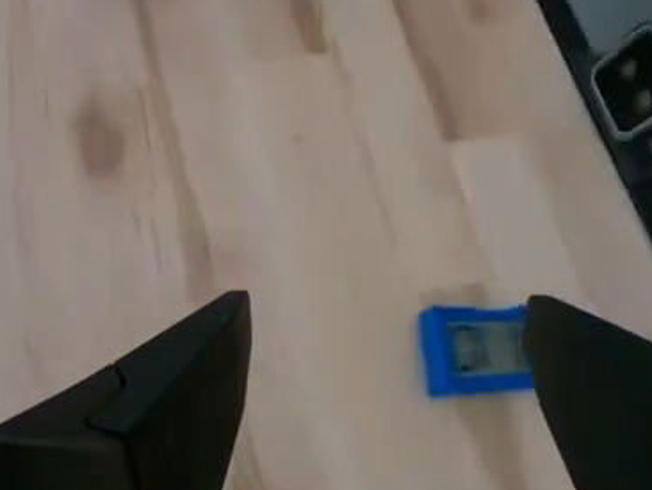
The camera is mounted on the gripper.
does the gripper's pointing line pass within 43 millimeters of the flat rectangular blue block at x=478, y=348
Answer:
nope
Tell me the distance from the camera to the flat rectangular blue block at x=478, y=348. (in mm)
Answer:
229 millimeters
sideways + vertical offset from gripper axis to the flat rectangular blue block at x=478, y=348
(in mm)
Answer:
45 millimeters right and 67 millimeters down
